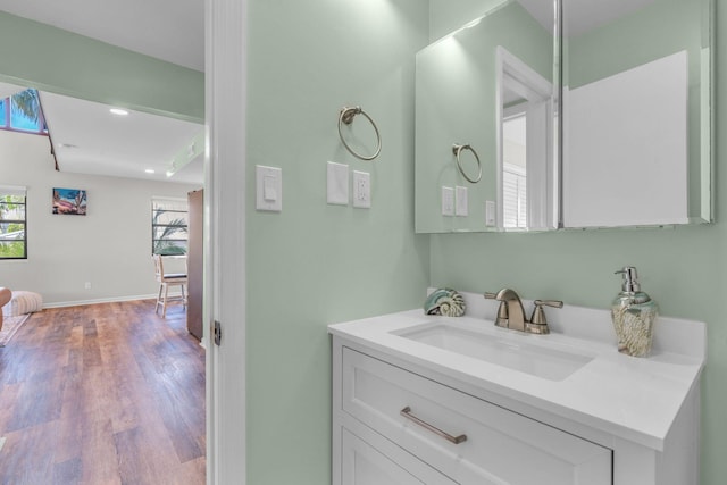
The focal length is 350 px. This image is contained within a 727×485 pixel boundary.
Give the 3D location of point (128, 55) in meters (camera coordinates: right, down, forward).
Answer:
(-1.73, -1.38, 2.54)

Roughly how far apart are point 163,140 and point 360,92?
3984 millimetres

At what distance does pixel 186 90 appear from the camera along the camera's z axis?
2818 mm

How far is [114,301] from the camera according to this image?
6.62 meters

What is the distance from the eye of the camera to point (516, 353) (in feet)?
3.30

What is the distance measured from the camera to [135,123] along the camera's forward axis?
3643 millimetres

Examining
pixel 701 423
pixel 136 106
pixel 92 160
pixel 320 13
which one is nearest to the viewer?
pixel 701 423

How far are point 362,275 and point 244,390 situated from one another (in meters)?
0.51

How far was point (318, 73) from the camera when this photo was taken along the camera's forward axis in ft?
3.65

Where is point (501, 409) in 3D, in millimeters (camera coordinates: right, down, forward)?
(268, 325, 671)

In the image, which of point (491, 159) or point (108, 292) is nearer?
point (491, 159)

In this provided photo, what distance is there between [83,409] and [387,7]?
3.10m

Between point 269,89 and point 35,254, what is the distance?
23.7ft

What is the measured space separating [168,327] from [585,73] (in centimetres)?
521

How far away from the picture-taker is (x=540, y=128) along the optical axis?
109cm

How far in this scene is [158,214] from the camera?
7203 mm

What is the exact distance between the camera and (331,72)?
1.14 meters

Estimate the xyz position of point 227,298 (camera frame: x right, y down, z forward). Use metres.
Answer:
(-0.36, 0.15, 0.92)

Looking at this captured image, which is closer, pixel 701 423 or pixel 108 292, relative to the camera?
pixel 701 423

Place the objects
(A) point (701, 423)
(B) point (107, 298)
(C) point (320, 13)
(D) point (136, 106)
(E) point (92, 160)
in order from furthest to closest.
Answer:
(B) point (107, 298)
(E) point (92, 160)
(D) point (136, 106)
(C) point (320, 13)
(A) point (701, 423)

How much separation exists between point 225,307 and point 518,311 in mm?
881

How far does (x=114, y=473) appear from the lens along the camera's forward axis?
1763 millimetres
